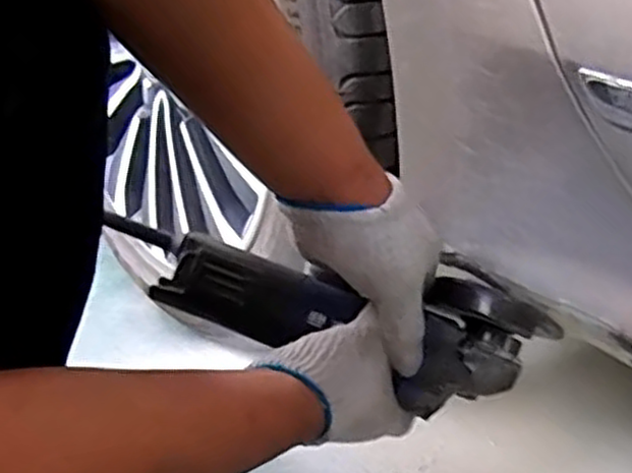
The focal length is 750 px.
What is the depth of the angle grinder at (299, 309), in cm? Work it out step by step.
Opposite edges: (105, 212), (508, 389)
True size ≈ 31.7 cm
Size in pixels = √((508 − 105)² + (389 − 212)²) = 440 px
Depth = focal length × true size ÷ size in pixels = 750 × 31.7 ÷ 440 = 54.0 cm
